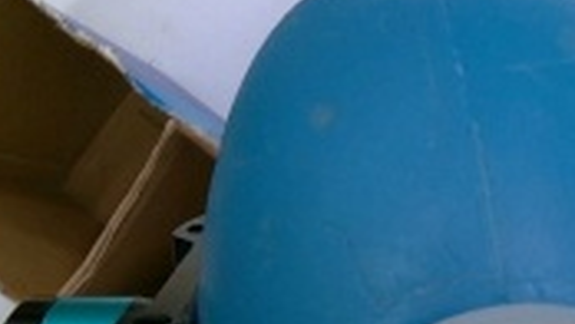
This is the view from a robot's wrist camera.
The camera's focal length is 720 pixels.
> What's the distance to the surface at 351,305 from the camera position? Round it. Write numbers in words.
Eight centimetres
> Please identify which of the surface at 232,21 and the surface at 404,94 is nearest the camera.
The surface at 404,94
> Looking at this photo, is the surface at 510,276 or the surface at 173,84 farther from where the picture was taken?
The surface at 173,84
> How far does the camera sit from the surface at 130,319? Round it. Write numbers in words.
Ten centimetres
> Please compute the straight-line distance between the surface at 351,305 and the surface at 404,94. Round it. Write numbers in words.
Three centimetres
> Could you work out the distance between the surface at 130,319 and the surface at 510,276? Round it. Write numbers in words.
Five centimetres
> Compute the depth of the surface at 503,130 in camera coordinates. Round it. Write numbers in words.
Nine centimetres
